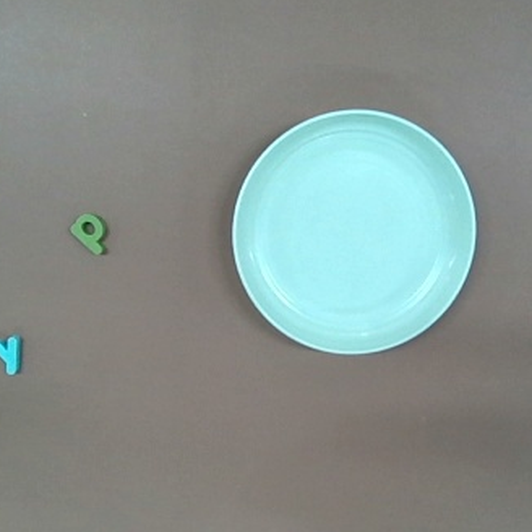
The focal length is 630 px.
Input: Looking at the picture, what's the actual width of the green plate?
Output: approximately 200 millimeters
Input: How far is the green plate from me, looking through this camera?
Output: approximately 530 millimeters
